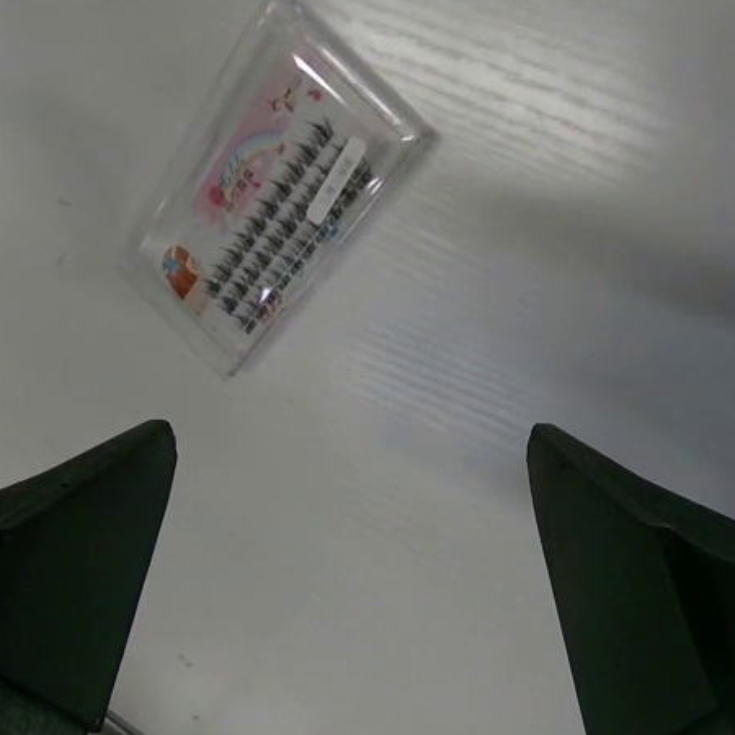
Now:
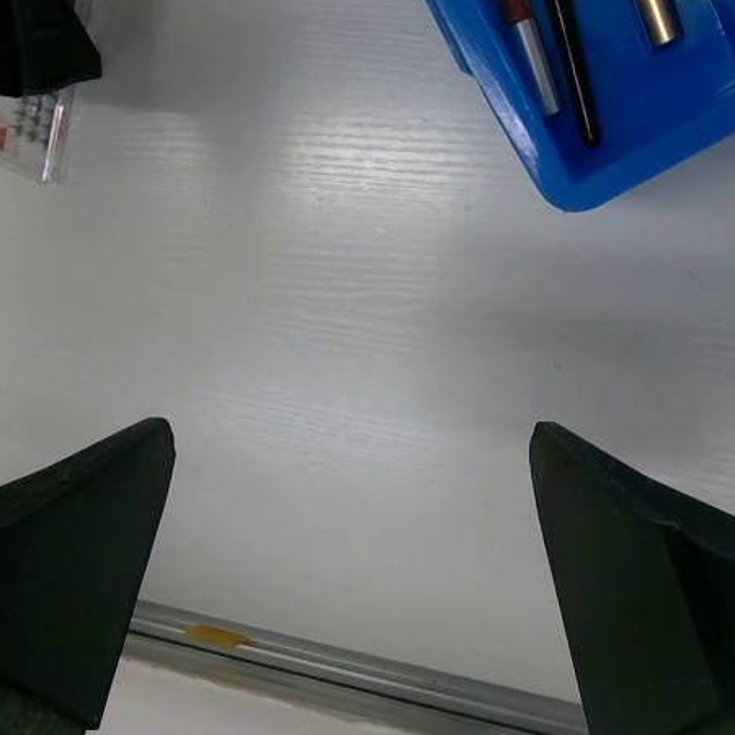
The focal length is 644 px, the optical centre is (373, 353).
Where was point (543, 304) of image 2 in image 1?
out of view
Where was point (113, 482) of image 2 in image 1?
on the gripper
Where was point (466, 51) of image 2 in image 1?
out of view
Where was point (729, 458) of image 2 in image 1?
out of view
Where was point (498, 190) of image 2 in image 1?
out of view
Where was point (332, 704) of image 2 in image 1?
out of view
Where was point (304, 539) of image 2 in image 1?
out of view
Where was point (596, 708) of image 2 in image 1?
on the gripper
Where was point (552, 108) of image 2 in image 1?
out of view
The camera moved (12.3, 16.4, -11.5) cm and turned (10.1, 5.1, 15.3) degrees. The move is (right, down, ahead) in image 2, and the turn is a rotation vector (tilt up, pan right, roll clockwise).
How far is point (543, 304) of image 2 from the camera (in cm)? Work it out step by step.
Same point in image 1: out of view, so can't triangulate
Depth by eye ≈ 30.6 cm
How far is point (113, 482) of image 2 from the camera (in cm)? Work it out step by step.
Same point in image 1: it moves with the camera, so can't triangulate
Depth by eye ≈ 11.8 cm
